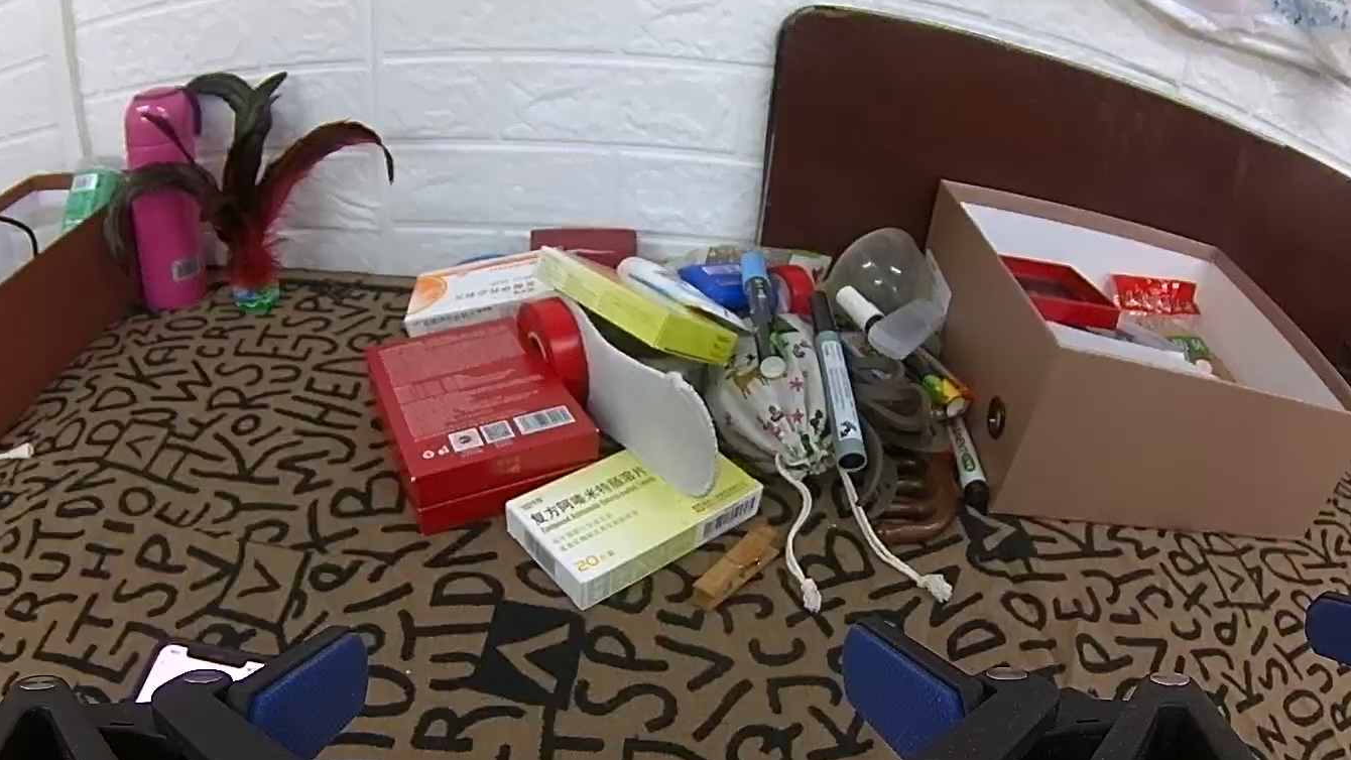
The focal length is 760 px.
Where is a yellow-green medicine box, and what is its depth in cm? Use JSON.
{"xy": [634, 518], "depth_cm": 36.9}
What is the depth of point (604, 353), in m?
0.407
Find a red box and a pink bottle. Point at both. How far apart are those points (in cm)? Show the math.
Red box: pixel (478, 412), depth ≈ 39.8 cm
Pink bottle: pixel (160, 211), depth ≈ 53.3 cm
Difference across the image ≈ 35.7 cm
Depth difference = 53.3 - 39.8 = 13.5 cm
Straight-line distance = √(difference across the image² + depth difference²) = √(35.7² + 13.5²) = 38.2 cm
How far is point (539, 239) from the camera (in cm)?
55.3
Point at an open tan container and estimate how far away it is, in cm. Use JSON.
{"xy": [1133, 422], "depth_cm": 34.8}
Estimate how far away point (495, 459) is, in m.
0.373
